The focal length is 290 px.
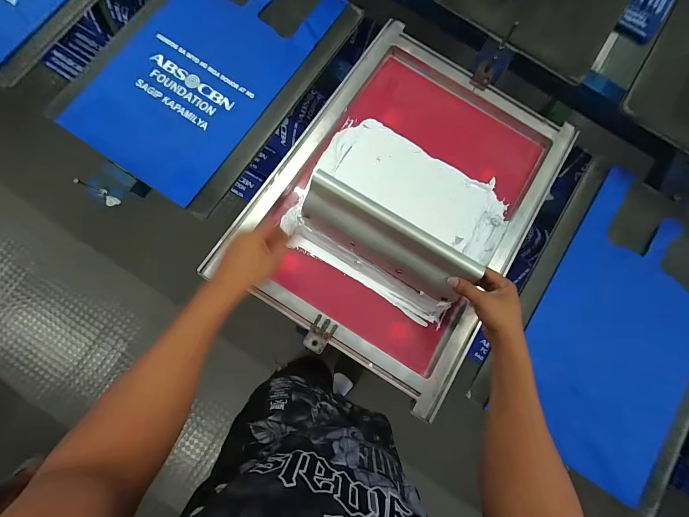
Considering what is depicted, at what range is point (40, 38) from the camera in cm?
64.1

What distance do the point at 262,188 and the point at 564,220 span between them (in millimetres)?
619

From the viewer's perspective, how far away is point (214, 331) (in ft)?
1.203

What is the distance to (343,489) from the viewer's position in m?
0.273

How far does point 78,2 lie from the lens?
0.646 m

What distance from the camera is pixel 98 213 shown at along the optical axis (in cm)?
134.9

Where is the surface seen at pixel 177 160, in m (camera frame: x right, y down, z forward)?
(-0.341, -0.200, 0.600)

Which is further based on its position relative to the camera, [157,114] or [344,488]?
[157,114]

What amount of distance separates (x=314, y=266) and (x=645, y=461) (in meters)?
0.751

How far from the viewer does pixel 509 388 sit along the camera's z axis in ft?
1.313

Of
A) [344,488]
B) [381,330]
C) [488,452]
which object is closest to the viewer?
[344,488]

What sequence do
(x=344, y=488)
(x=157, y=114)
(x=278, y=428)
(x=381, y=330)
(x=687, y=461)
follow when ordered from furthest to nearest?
(x=687, y=461) > (x=157, y=114) > (x=381, y=330) > (x=278, y=428) > (x=344, y=488)

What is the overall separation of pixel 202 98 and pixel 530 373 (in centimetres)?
77.4

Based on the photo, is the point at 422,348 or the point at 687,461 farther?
the point at 687,461

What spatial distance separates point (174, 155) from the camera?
0.603 metres

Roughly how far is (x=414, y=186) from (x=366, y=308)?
270mm

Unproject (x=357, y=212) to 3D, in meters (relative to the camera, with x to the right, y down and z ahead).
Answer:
(0.021, -0.077, 0.488)

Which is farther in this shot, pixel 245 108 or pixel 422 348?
pixel 245 108

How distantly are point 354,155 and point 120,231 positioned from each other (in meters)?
1.352

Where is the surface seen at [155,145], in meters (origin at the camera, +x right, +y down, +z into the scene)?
(-0.390, -0.232, 0.606)

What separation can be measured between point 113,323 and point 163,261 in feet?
1.145

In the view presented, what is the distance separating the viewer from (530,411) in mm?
377

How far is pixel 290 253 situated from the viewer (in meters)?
0.561
